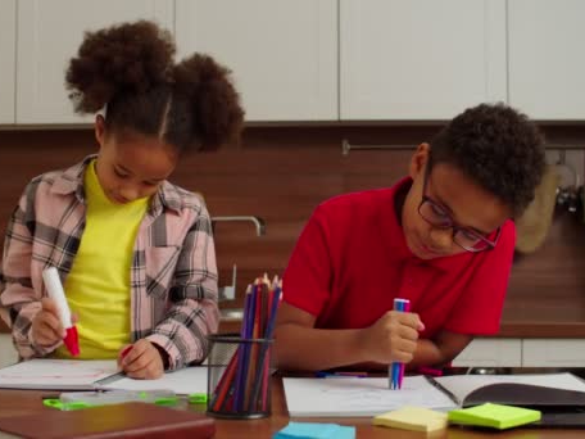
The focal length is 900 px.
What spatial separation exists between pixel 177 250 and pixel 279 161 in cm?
136

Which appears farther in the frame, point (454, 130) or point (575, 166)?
point (575, 166)

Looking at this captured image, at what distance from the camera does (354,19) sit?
260cm

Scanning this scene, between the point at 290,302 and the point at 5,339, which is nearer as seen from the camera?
the point at 290,302

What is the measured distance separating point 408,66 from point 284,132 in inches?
18.3

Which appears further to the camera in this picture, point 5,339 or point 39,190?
point 5,339

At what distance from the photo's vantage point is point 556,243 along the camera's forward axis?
9.30 ft

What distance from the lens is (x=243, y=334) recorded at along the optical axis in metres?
0.94

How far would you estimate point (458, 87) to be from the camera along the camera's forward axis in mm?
2586

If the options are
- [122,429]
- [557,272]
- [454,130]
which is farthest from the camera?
[557,272]

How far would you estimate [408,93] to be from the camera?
2.59m

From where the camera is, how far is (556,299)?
2.83 m

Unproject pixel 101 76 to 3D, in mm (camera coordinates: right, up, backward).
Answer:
(-317, 238, -1484)

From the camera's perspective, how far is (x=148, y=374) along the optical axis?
1.20 metres

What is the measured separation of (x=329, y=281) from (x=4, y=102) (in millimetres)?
1589

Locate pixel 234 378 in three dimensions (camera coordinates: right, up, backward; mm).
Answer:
(-61, -165, -933)

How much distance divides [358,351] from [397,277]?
246 mm

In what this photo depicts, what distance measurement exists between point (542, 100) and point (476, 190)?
1.51 metres

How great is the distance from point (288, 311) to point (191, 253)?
0.24 metres

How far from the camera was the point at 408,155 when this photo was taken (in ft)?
9.27

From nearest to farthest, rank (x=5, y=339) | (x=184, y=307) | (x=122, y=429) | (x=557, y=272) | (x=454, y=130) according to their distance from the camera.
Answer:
1. (x=122, y=429)
2. (x=454, y=130)
3. (x=184, y=307)
4. (x=5, y=339)
5. (x=557, y=272)

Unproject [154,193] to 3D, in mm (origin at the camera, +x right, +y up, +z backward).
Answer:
(-231, 44, -1498)

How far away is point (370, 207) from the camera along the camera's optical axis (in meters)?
1.44
